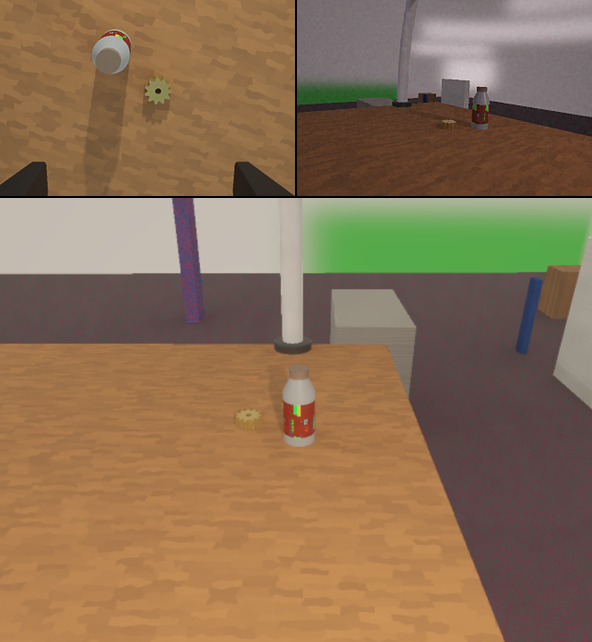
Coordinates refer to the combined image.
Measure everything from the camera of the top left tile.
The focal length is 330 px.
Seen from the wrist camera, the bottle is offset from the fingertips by 36 mm left.
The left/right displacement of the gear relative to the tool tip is 25 mm right.
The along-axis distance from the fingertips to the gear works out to 380 mm.
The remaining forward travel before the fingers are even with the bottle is 277 mm.
